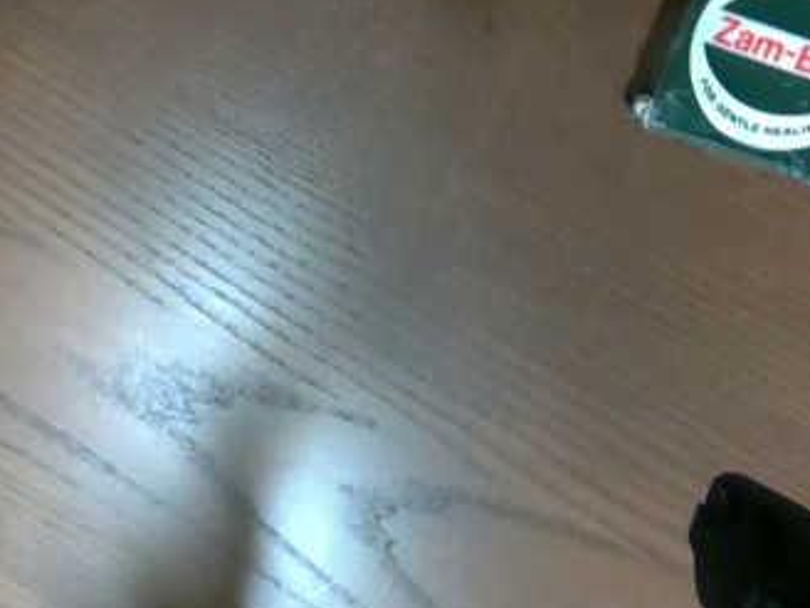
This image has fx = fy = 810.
Seen from the wrist camera, the dark green Zam-Buk box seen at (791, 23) is offset from the fingertips by one hundred forty millimetres to the right.
In the gripper's camera frame, the direction toward the dark green Zam-Buk box is up.
Only counting the approach direction, the dark green Zam-Buk box is forward of the fingertip plane by one hundred sixty millimetres.
